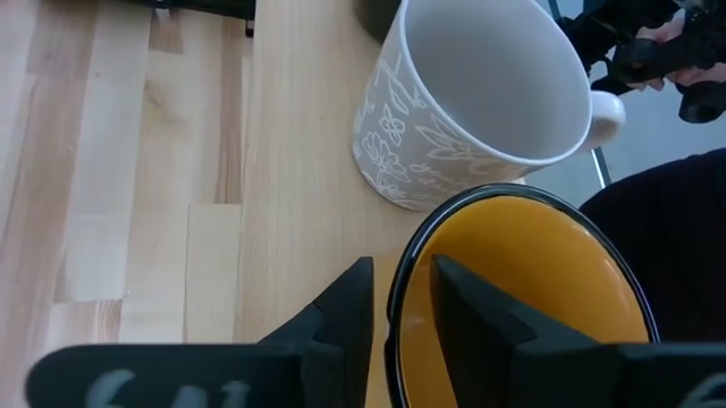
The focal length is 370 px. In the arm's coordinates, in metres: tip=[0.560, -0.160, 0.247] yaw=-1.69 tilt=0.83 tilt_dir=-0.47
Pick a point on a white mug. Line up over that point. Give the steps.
White mug: pixel (465, 102)
Going straight down, the gripper lands at: (281, 336)
Offset right in the picture ≈ 0.066 m
Offset up in the picture ≈ 0.116 m
Picture right, in the arm's axes = (cos(yaw), sin(yaw)) = (cos(-1.69), sin(-1.69)) = (-0.119, -0.993)
Picture up, in the arm's axes = (-sin(yaw), cos(yaw)) = (0.993, -0.119)
Move = offset right · picture right + offset up · picture up = 0.066 · (-0.119, -0.993) + 0.116 · (0.993, -0.119) = (0.107, -0.079) m
Goal = tip + move = (0.560, -0.160) + (0.107, -0.079) = (0.667, -0.239) m
Length of the move = √(0.107² + (-0.079)²) = 0.133 m
Lined up to begin with (within 0.02 m)? 0.133 ≥ 0.02, so no
